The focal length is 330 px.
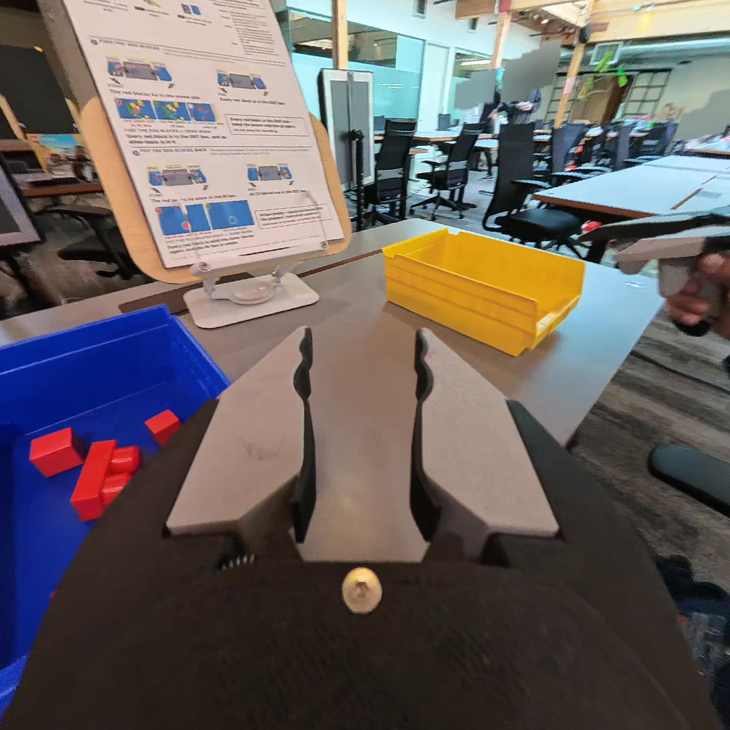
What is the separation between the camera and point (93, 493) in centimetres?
28.1

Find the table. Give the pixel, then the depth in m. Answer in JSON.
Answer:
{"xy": [355, 290], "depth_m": 0.687}

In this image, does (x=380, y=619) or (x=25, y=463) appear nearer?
(x=380, y=619)

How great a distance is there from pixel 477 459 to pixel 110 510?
0.251ft

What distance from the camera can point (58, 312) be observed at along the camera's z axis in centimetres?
58.7

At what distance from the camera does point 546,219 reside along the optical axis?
228.0cm

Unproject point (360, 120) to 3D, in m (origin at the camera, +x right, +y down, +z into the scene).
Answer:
(-0.016, -0.782, 1.045)

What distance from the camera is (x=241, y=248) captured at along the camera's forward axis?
491mm

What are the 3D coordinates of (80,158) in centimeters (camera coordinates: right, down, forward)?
(-151.5, -110.2, 174.2)

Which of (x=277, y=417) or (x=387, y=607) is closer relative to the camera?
(x=387, y=607)

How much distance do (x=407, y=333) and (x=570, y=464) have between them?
49.2cm

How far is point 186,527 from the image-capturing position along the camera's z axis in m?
0.06

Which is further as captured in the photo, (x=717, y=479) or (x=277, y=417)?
(x=717, y=479)

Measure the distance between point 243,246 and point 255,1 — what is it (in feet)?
1.30

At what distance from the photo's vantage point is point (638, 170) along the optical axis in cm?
272.0

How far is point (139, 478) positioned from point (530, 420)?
0.09 meters

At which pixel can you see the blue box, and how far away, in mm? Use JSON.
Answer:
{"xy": [77, 350], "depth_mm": 364}

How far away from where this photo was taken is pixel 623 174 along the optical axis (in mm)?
2506

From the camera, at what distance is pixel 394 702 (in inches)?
1.59
